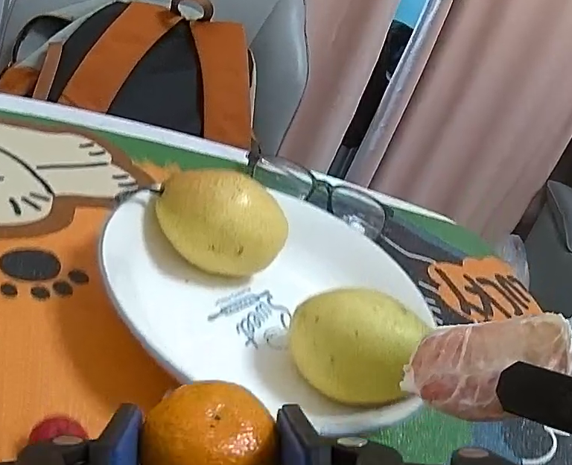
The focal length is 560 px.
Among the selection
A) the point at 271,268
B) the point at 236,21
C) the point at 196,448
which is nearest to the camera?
the point at 196,448

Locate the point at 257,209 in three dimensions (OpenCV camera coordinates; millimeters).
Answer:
(-17, -13, 322)

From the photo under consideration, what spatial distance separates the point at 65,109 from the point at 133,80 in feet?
0.74

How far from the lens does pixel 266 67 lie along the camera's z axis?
799 millimetres

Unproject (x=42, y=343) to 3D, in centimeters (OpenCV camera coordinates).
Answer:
(-12.1, 5.4, 25.4)

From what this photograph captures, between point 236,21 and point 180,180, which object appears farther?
point 236,21

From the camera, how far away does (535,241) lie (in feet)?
6.60

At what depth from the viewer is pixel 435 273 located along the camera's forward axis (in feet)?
1.60

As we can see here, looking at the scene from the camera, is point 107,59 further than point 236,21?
No

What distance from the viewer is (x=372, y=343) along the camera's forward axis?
0.27 m

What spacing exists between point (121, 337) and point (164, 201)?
8.5 centimetres

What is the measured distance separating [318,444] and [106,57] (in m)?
0.68

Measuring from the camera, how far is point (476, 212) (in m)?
2.02

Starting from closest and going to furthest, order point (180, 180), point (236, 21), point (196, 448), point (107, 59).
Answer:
point (196, 448), point (180, 180), point (107, 59), point (236, 21)

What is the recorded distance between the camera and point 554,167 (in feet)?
6.73

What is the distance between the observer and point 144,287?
0.966ft

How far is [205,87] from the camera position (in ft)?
2.36

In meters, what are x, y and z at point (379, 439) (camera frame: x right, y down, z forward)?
(0.054, 0.113, 0.292)

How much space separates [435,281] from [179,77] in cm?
44.1

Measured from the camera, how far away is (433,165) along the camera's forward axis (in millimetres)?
1843

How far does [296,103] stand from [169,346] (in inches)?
23.05

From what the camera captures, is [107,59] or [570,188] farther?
[570,188]

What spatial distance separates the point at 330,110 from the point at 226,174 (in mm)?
1421
